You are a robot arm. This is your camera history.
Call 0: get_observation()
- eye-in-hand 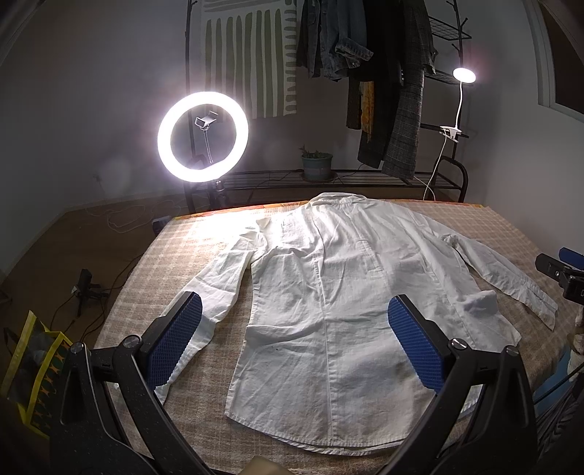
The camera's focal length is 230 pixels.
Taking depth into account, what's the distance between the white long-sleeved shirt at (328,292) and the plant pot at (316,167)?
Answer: Going straight from the white long-sleeved shirt at (328,292) to the plant pot at (316,167) covers 723 millimeters.
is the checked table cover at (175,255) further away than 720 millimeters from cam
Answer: no
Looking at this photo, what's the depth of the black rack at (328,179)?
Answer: The black rack at (328,179) appears at a camera distance of 968 millimeters.
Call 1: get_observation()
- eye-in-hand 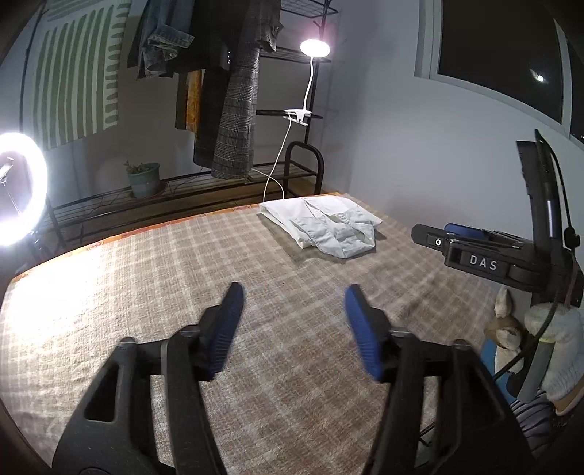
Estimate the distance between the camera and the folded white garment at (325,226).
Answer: The z-distance from the camera to the folded white garment at (325,226) is 478 millimeters.
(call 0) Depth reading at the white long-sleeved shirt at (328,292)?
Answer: The white long-sleeved shirt at (328,292) has a depth from the camera of 327 millimeters.
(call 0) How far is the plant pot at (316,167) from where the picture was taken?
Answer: Looking through the camera, the plant pot at (316,167) is about 943 millimeters away.
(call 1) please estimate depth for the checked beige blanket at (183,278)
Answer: The z-distance from the camera to the checked beige blanket at (183,278) is 306 millimeters.
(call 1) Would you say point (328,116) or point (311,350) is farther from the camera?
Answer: For point (328,116) versus point (311,350), the deeper object is point (328,116).
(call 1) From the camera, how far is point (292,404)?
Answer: Point (292,404) has a depth from the camera of 183 millimeters.
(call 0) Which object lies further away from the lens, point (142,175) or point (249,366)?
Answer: Of point (142,175) and point (249,366), the one farther from the camera is point (142,175).
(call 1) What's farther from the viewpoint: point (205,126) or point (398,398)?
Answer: Of point (205,126) and point (398,398), the more distant from the viewpoint is point (205,126).
